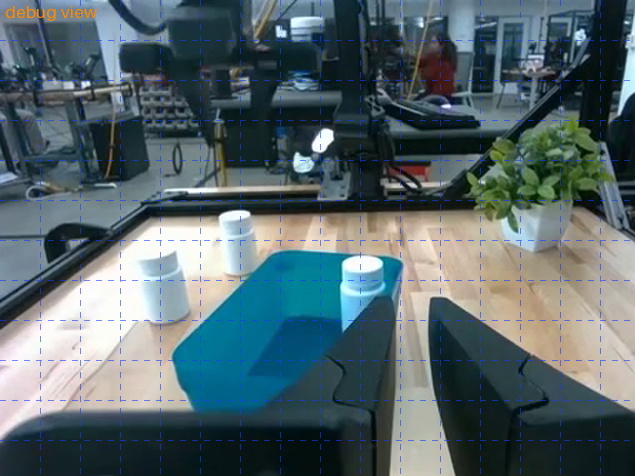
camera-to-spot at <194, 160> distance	416.9cm
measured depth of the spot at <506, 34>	365.9cm
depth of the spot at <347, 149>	73.2cm
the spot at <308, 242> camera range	65.9cm
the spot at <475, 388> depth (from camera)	7.0cm
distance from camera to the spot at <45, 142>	391.0cm
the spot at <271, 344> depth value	43.2cm
